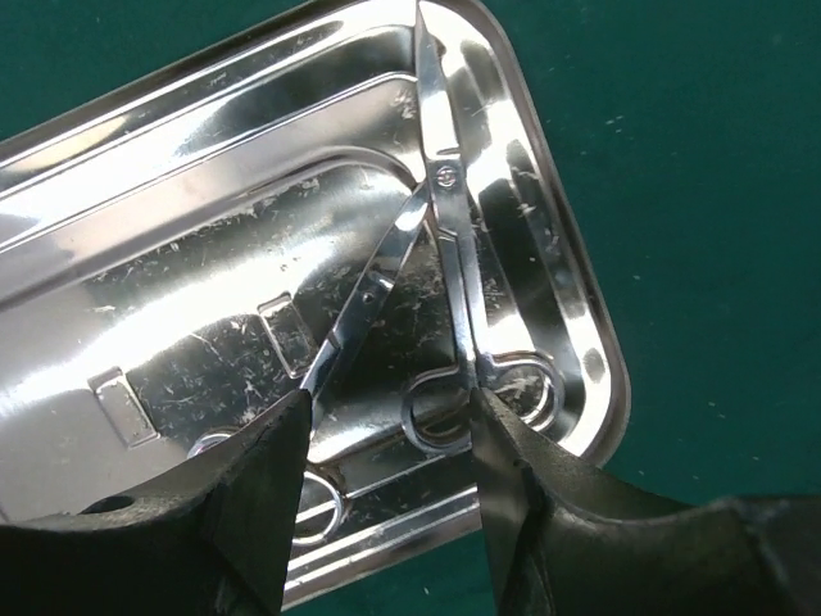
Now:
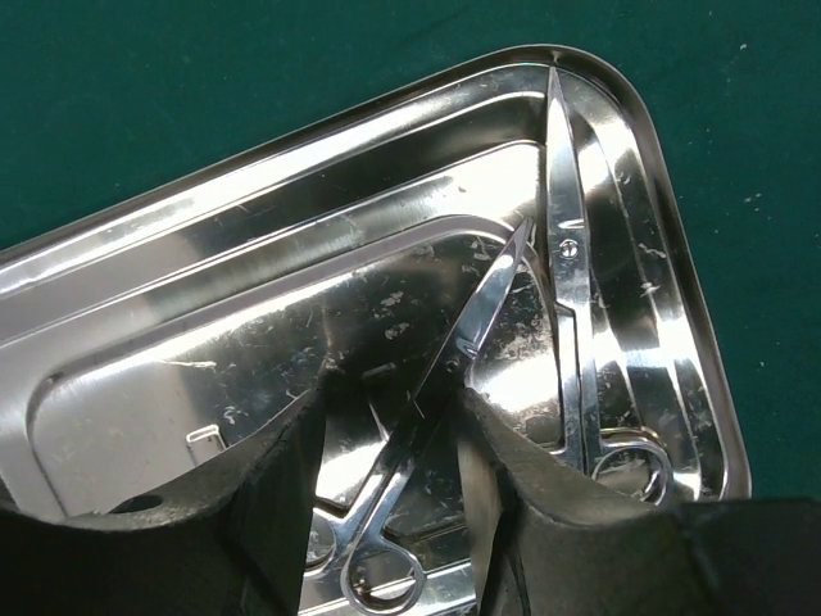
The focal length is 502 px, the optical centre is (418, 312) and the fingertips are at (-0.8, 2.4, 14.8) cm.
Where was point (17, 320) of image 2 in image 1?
out of view
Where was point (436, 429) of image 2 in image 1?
[352, 360]
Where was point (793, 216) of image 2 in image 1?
[651, 136]
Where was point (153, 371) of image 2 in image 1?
[49, 319]
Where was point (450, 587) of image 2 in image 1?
[364, 511]
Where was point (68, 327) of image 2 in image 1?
out of view
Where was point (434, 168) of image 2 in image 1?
[312, 103]
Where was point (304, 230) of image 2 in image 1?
[189, 170]
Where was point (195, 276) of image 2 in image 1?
[80, 223]
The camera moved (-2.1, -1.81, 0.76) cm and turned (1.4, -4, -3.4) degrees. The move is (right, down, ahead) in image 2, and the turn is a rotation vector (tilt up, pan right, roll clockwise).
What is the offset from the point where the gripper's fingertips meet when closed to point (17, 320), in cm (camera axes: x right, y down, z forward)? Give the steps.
In image 1: out of view, so can't triangulate
Depth ≈ 14.7 cm
Right of the camera ≈ -11.9 cm
Down from the camera ≈ 0.2 cm
Offset = (right, down, depth) − fingertips = (-11.9, 0.2, 14.7) − (-0.8, 2.4, 14.8) = (-11.1, -2.2, -0.1) cm
Between the fingers? no
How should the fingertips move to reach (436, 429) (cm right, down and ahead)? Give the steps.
In image 1: (352, 360)
Lens distortion: small
Without the rotation = (352, 360) rotated by (-1.4, 4, 3.4) degrees = (384, 369)
Shift in y = 369 − 429 = -60 px
Pixels from centre = 369 − 312 = 57 px
Depth = (focal length × move down − pixels from centre × move ahead) ÷ shift = (502 × (-1.81) − 57 × 0.76) ÷ (-60) = (-908.62 − 43.32) ÷ (-60) = -951.94 ÷ (-60) = 15.9 cm
Right of the camera = (x − centre x) × depth ÷ focal length = (436 − 418) × 15.9 ÷ 502 = 0.6 cm
Down from the camera = (y − centre y) × depth ÷ focal length = (429 − 312) × 15.9 ÷ 502 = 3.7 cm
Offset = (right, down, depth) − fingertips = (0.6, 3.7, 15.9) − (-0.8, 2.4, 14.8) = (1.4, 1.3, 1.1) cm
Between the fingers? maybe
